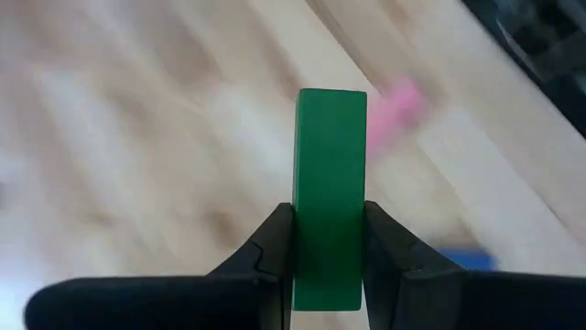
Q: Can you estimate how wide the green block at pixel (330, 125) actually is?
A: Around 2 cm across.
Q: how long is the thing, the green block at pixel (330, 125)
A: I'd say 7 cm.
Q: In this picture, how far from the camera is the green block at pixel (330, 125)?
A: Roughly 10 cm from the viewpoint.
